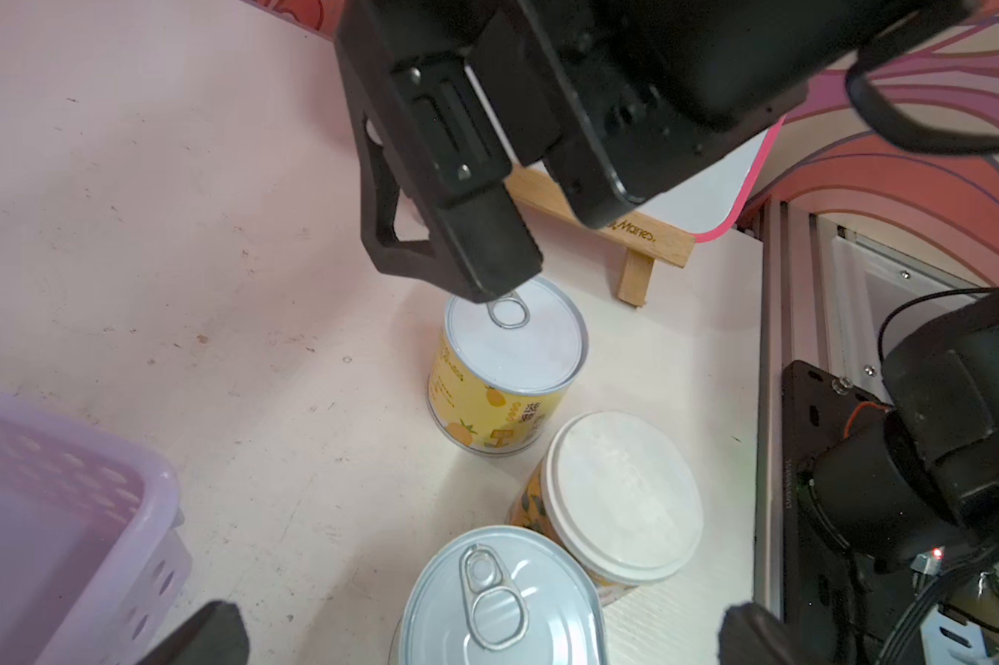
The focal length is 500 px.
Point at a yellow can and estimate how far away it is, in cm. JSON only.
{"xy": [510, 360], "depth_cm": 23.7}
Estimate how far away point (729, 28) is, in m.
0.106
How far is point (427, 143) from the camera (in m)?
0.117
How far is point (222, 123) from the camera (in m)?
0.373
